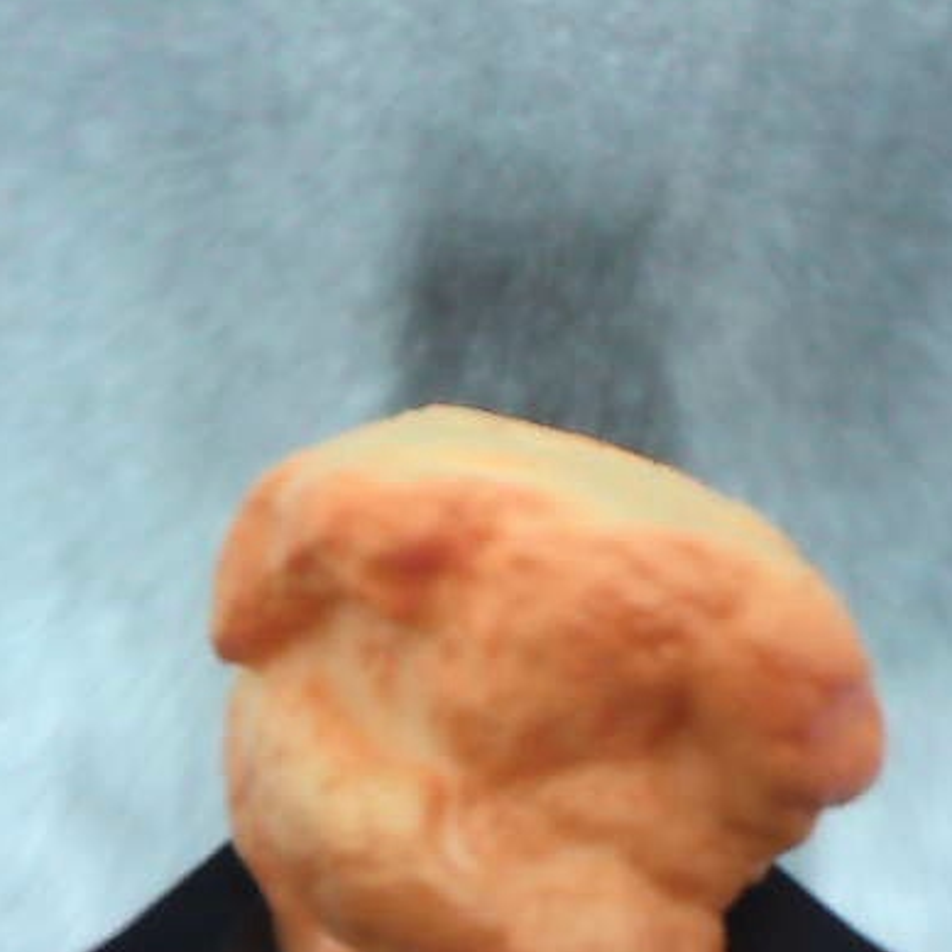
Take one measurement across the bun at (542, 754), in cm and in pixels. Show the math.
Actual size: about 4.6 cm
Opposite edges: (217, 585), (764, 870)
Apparent size = sqrt((764 - 217)^2 + (870 - 585)^2) = 617 px
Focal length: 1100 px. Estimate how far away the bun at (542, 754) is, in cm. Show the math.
Depth = focal length * actual size / apparent size = 1100 * 4.6 / 617 = 8.2 cm
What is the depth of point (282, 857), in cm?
7.9
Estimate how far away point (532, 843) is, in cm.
7.7
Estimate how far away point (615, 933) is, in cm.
7.5
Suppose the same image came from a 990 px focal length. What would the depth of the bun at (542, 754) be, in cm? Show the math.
Depth = focal length * actual size / apparent size = 990 * 4.6 / 617 = 7.4 cm
